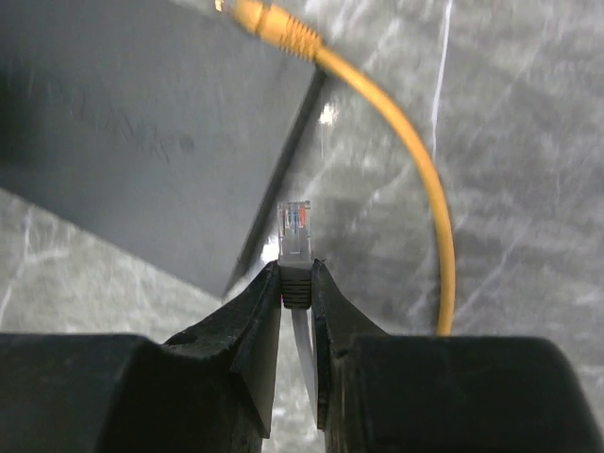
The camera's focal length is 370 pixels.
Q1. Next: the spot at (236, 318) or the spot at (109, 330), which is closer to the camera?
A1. The spot at (236, 318).

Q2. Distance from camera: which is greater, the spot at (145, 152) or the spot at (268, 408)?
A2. The spot at (145, 152).

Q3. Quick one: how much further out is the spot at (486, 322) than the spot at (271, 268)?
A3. 2.9 centimeters.

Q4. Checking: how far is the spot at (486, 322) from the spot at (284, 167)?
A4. 11.1 centimeters.

